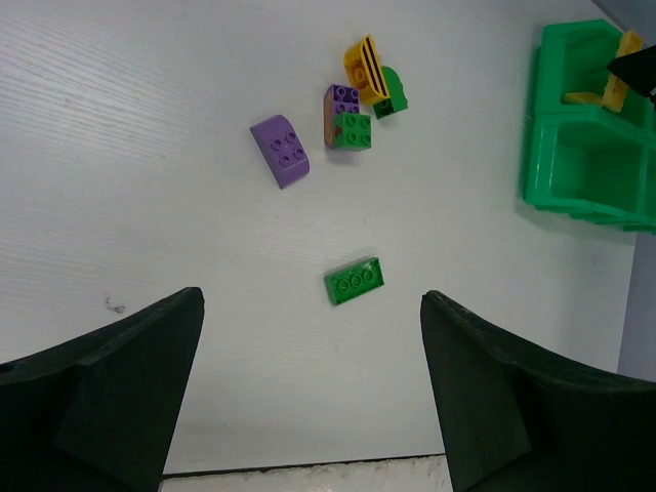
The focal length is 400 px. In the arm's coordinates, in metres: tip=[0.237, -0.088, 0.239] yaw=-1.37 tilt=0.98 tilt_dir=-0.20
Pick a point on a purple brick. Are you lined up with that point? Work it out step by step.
Purple brick: at (279, 142)
Where the gripper would land, going straight down: (186, 269)
Gap right in the picture ≈ 0.075 m
Gap up in the picture ≈ 0.113 m
Picture right, in the arm's axes = (cos(yaw), sin(yaw)) = (cos(-1.37), sin(-1.37)) = (0.199, -0.980)
Picture up, in the arm's axes = (-sin(yaw), cos(yaw)) = (0.980, 0.199)
Move = gap right × picture right + gap up × picture up = 0.075 × (0.199, -0.980) + 0.113 × (0.980, 0.199) = (0.126, -0.051) m
New position = tip + move = (0.237, -0.088) + (0.126, -0.051) = (0.363, -0.139) m
Length of the move = √(0.126² + (-0.051)²) = 0.136 m
Lined up (within 0.02 m)? 0.136 ≥ 0.02, so no
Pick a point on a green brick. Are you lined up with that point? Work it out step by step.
Green brick: at (354, 281)
Where the gripper would land, going straight down: (186, 269)
Gap right in the picture ≈ 0.166 m
Gap up in the picture ≈ -0.014 m
Picture right, in the arm's axes = (cos(yaw), sin(yaw)) = (cos(-1.37), sin(-1.37)) = (0.199, -0.980)
Picture up, in the arm's axes = (-sin(yaw), cos(yaw)) = (0.980, 0.199)
Move = gap right × picture right + gap up × picture up = 0.166 × (0.199, -0.980) + (-0.014) × (0.980, 0.199) = (0.019, -0.165) m
New position = tip + move = (0.237, -0.088) + (0.019, -0.165) = (0.256, -0.253) m
Length of the move = √(0.019² + (-0.165)²) = 0.166 m
Lined up (within 0.02 m)? 0.166 ≥ 0.02, so no
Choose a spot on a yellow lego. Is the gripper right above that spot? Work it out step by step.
Yellow lego: at (363, 66)
Where the gripper would land, going straight down: (186, 269)
Gap right in the picture ≈ 0.159 m
Gap up in the picture ≈ 0.197 m
Picture right, in the arm's axes = (cos(yaw), sin(yaw)) = (cos(-1.37), sin(-1.37)) = (0.199, -0.980)
Picture up, in the arm's axes = (-sin(yaw), cos(yaw)) = (0.980, 0.199)
Move = gap right × picture right + gap up × picture up = 0.159 × (0.199, -0.980) + 0.197 × (0.980, 0.199) = (0.225, -0.117) m
New position = tip + move = (0.237, -0.088) + (0.225, -0.117) = (0.462, -0.205) m
Length of the move = √(0.225² + (-0.117)²) = 0.254 m
Lined up (within 0.02 m)? 0.254 ≥ 0.02, so no
